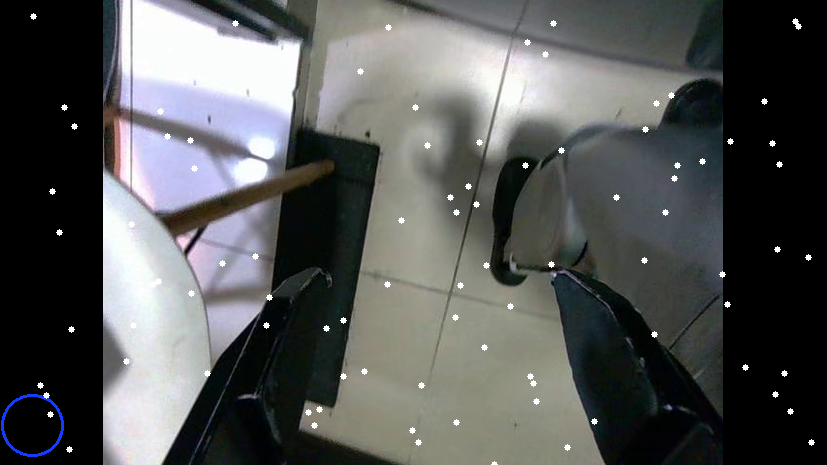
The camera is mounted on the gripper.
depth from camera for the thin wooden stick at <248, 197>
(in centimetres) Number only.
44.3
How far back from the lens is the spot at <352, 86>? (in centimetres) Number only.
59.0
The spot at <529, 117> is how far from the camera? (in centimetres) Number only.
55.9
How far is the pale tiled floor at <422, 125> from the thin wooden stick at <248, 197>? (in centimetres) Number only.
27.3
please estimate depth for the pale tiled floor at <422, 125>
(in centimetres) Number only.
58.8
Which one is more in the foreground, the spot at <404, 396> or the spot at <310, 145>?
spot at <310, 145>
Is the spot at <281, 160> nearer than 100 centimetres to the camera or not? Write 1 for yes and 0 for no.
1
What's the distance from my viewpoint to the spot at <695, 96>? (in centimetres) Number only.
50.9
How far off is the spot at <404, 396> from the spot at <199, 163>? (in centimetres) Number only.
51.9
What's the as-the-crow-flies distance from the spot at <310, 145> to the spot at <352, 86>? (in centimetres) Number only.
10.8
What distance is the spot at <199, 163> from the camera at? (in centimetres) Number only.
61.9
